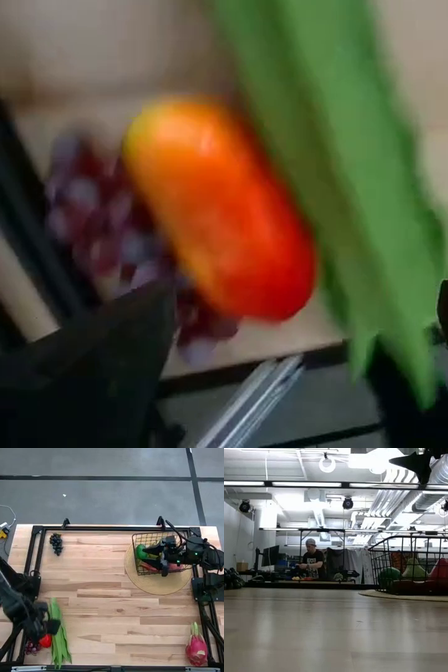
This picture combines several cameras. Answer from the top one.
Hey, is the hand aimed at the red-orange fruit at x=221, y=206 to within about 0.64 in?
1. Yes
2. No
2.

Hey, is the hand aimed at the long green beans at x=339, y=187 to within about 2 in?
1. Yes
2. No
1.

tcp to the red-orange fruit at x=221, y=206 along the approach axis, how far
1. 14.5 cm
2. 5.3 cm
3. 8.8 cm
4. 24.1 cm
2.

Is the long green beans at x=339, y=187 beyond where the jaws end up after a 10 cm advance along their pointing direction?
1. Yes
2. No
2.

